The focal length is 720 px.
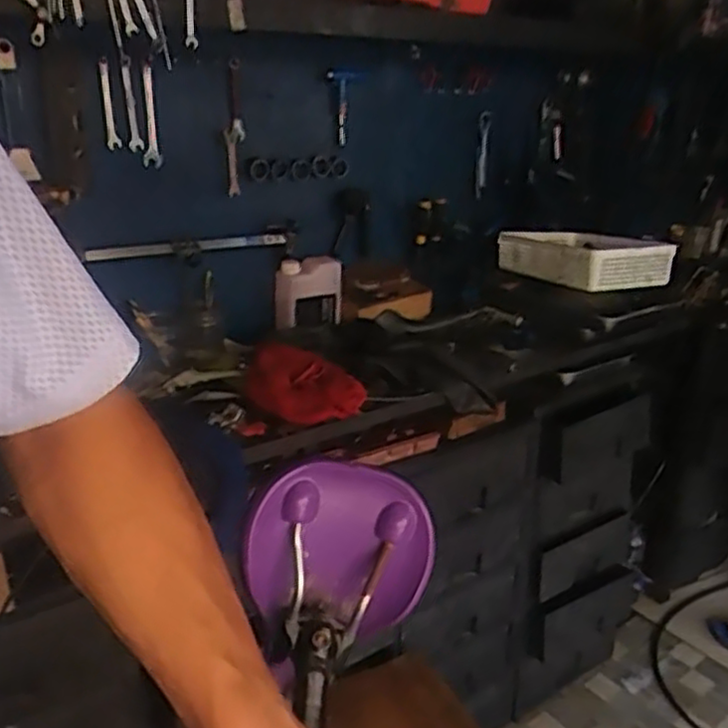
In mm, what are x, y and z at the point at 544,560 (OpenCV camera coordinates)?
(396, 431, 1584)

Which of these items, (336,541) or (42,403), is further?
(336,541)

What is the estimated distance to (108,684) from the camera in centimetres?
101.7

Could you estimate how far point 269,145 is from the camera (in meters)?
1.311

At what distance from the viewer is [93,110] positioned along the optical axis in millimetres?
1156

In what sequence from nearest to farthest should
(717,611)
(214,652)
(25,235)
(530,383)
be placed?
(25,235) → (214,652) → (530,383) → (717,611)

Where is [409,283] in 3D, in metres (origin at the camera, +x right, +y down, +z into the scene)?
(0.097, -0.172, 1.552)

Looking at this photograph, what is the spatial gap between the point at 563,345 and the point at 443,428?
1.191 feet

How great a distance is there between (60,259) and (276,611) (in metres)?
0.318

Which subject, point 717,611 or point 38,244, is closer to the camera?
point 38,244

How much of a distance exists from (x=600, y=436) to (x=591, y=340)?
0.230 m

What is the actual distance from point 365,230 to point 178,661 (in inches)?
50.50

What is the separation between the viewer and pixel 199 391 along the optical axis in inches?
48.51

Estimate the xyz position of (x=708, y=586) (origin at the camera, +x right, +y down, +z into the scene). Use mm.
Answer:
(1029, 664, 2157)

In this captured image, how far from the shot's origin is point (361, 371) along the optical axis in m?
1.325

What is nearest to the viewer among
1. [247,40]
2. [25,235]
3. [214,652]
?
[25,235]

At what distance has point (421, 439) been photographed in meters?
1.299

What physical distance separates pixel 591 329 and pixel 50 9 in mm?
1105

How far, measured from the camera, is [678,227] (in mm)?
2329

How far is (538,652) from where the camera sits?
5.418 feet

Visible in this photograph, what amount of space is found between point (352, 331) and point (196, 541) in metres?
1.038

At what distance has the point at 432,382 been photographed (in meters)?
1.262
